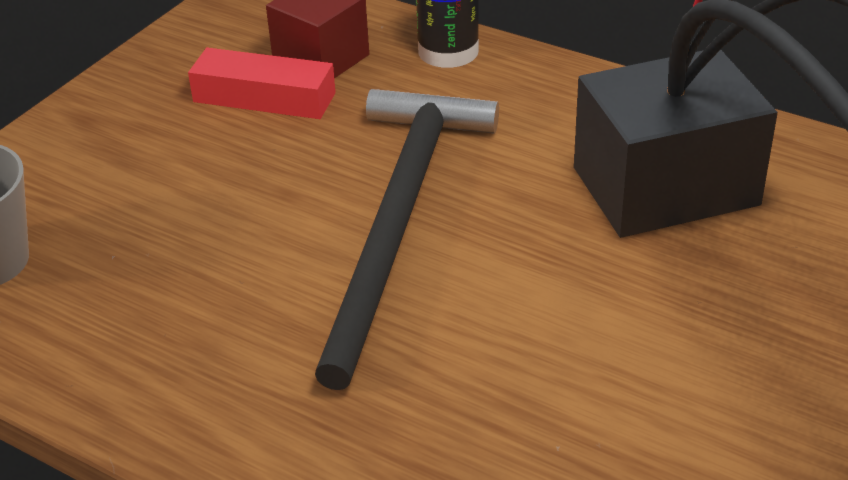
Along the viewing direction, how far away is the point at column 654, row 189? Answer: 0.97 metres
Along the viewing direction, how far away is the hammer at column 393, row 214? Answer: 0.98 metres
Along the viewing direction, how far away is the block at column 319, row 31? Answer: 1.13 metres
